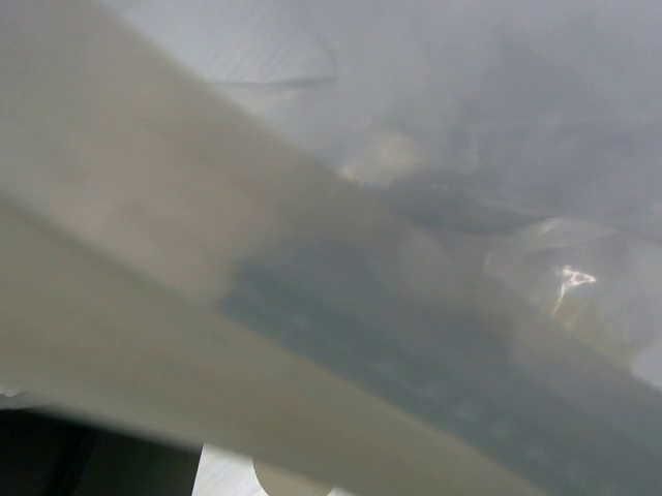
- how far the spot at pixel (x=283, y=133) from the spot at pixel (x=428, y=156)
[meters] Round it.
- About 0.06 m.
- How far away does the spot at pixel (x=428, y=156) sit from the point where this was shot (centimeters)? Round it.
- About 16 cm.
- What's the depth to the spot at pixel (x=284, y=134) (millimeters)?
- About 167 mm.
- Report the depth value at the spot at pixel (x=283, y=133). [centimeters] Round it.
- About 17 cm.
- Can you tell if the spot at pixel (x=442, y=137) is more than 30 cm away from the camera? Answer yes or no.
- No.
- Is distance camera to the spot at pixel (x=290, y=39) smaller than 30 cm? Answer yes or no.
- Yes.
